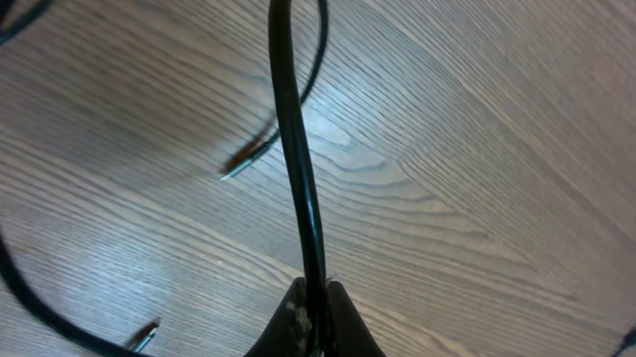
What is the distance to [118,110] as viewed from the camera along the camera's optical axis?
0.226 meters

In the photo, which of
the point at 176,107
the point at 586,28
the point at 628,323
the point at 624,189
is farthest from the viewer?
the point at 628,323

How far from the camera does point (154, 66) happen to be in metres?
0.223

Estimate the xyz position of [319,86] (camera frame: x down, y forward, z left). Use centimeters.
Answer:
(-6.9, 25.2, -0.1)

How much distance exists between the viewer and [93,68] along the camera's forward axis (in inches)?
8.48

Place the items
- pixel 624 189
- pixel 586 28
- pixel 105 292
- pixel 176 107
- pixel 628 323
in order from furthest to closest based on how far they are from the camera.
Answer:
pixel 628 323 → pixel 624 189 → pixel 586 28 → pixel 105 292 → pixel 176 107

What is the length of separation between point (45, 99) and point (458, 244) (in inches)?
13.99

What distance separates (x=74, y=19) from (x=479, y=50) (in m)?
0.290

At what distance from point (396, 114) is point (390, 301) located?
0.187 m

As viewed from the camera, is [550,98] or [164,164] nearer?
[164,164]

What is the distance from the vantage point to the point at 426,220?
1.028ft

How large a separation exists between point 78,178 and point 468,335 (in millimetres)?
410

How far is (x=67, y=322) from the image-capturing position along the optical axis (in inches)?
10.40

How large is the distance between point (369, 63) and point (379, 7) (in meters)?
0.039

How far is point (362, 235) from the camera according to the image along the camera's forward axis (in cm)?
30.2

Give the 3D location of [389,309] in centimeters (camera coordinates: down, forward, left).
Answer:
(13.2, 33.7, -7.2)

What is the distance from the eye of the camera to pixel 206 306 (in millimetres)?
288

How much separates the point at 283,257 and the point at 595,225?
1.157ft

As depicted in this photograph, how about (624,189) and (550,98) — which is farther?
(624,189)

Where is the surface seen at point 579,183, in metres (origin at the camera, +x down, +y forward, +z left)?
(0.005, 0.344, -0.276)

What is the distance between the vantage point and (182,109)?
0.235m

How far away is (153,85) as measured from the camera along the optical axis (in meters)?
0.226

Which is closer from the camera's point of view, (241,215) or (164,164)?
(164,164)
